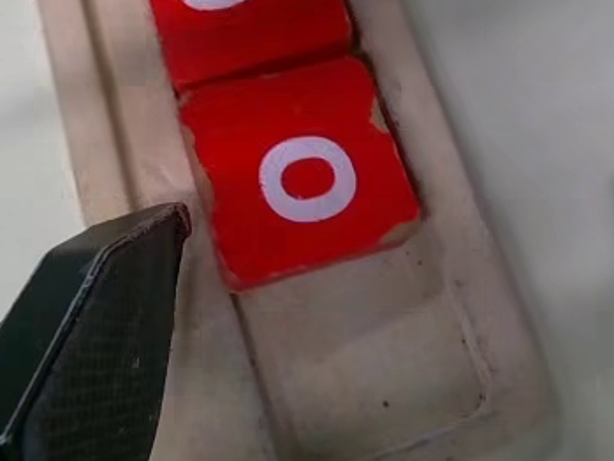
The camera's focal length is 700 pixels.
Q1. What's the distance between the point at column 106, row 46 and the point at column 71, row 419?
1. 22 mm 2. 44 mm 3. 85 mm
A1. 3

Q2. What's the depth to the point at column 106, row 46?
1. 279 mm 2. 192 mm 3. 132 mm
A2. 3

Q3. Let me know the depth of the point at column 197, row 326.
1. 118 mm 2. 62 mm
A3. 1

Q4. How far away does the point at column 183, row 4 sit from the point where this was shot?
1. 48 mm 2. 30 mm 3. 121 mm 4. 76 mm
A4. 3

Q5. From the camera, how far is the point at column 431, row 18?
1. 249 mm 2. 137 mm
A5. 2

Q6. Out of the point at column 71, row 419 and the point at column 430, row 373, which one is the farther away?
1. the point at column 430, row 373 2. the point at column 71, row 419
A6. 1

